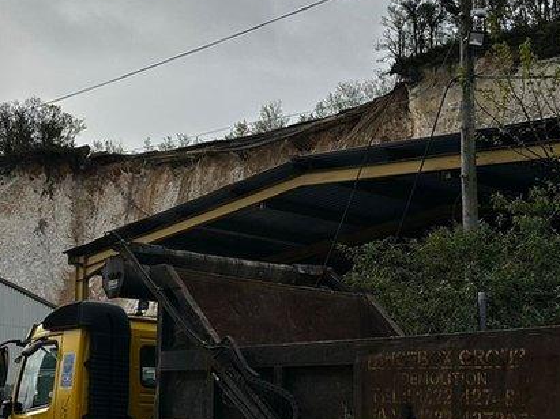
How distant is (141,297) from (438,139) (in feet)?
35.6

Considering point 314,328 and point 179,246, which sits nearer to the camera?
point 314,328

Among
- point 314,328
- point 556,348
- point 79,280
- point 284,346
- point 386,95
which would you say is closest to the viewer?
point 556,348

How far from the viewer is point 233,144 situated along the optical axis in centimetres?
3921

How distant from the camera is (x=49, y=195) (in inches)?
1761

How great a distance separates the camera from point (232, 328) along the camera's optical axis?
7.10m

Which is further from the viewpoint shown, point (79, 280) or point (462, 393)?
point (79, 280)

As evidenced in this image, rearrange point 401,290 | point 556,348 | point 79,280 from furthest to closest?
1. point 79,280
2. point 401,290
3. point 556,348

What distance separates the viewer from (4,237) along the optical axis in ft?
148

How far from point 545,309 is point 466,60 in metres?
4.29

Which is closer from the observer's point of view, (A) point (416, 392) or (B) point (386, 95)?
(A) point (416, 392)

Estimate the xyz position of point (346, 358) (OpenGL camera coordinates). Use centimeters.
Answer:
(39, -88, -575)

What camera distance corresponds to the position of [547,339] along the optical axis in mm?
4770

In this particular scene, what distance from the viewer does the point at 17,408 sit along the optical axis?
28.8 ft

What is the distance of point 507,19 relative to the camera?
33045mm

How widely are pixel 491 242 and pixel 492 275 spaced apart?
1.32m

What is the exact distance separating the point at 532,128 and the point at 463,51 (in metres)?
2.33

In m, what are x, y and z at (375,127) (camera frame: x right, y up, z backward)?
(3.19, 2.80, -33.94)

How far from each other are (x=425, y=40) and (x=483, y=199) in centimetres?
1730

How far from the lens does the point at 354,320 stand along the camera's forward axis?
831 cm

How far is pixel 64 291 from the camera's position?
41789mm

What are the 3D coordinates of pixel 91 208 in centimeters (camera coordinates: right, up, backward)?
(-862, 6, -4349)

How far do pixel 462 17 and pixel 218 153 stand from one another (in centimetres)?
2453
